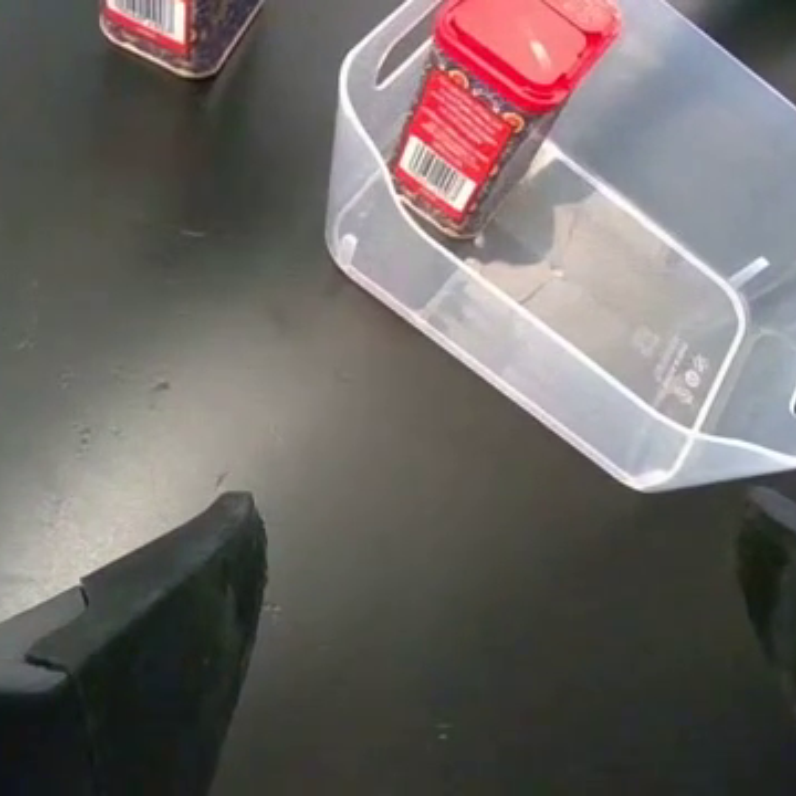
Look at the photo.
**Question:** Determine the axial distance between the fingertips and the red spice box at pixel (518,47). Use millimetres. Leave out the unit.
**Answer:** 155

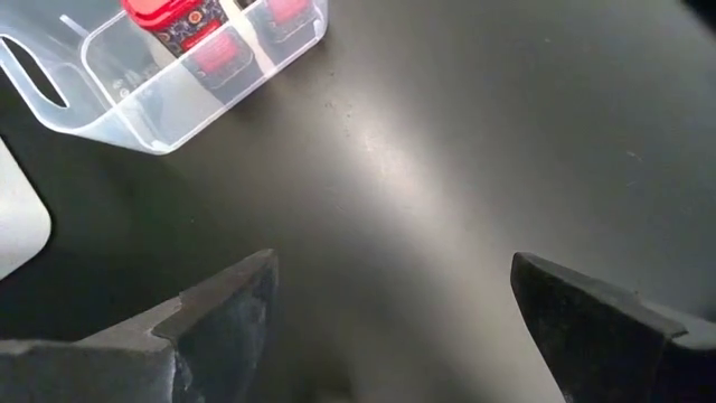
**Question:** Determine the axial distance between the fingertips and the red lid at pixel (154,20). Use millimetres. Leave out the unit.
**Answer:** 121

